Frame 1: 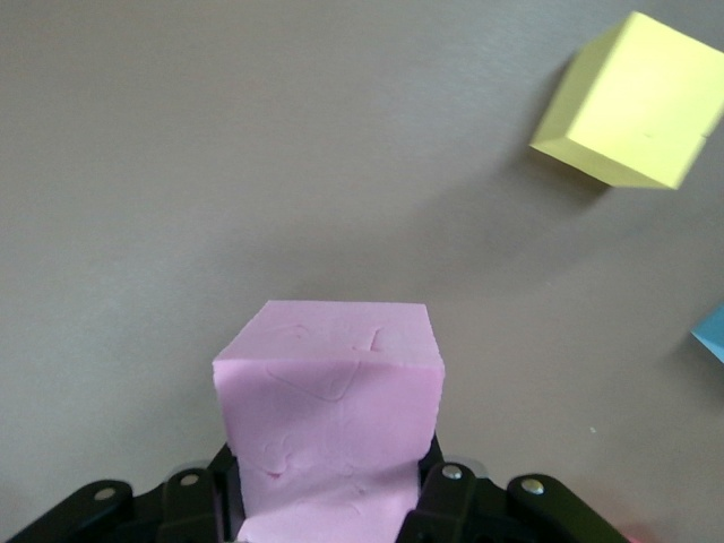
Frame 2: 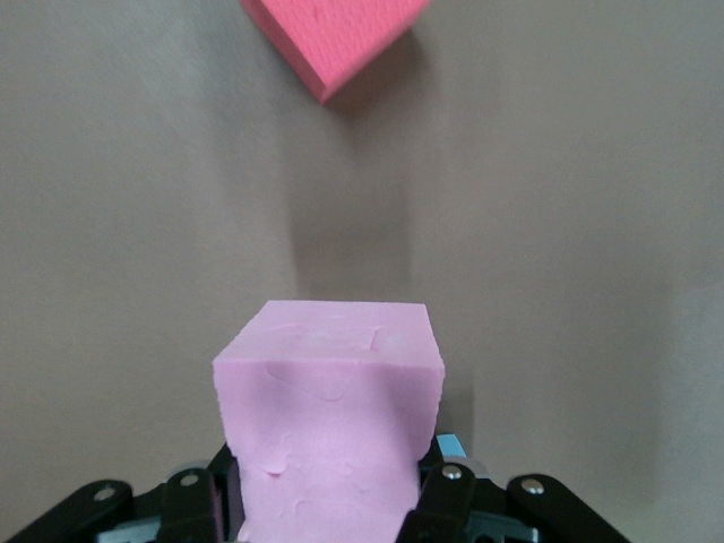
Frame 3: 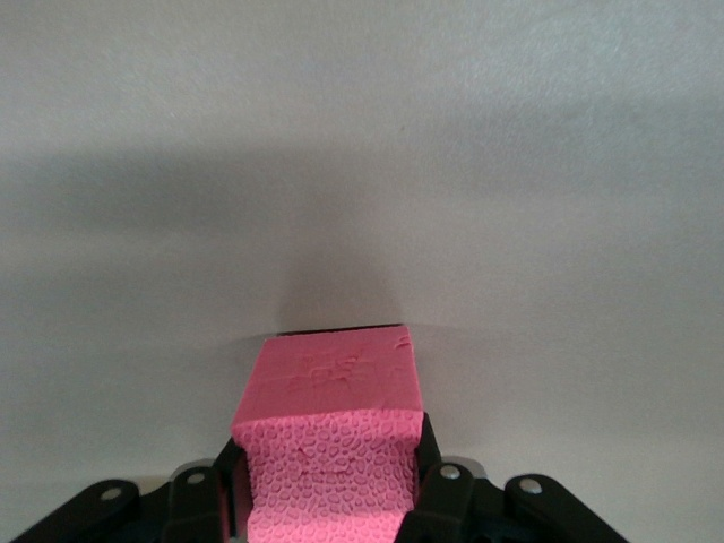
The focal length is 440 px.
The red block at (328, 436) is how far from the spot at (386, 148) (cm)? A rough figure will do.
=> 10 cm
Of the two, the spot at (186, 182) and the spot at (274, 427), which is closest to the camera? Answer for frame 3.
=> the spot at (274, 427)
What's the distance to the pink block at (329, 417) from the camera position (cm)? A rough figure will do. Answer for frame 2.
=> 11 cm
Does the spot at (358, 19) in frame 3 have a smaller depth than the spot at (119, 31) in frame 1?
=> yes
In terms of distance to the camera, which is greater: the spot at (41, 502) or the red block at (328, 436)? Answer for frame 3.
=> the spot at (41, 502)
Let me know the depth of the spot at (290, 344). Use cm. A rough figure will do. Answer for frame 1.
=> 12 cm
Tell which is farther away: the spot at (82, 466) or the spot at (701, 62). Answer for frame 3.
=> the spot at (82, 466)
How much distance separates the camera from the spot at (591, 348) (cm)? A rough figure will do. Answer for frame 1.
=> 30 cm
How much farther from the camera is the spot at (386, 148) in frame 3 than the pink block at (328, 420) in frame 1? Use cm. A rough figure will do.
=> 5 cm
